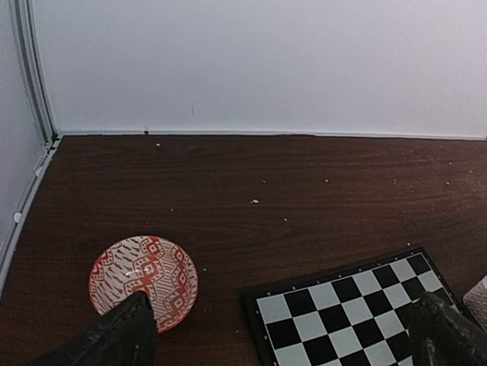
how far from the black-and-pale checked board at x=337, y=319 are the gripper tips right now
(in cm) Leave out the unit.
27.5

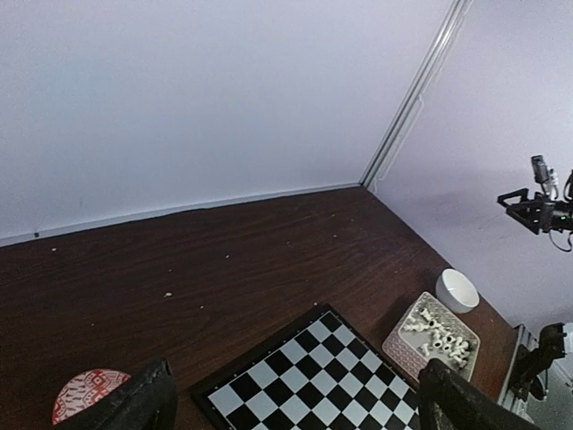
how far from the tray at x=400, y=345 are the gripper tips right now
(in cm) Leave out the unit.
43.4

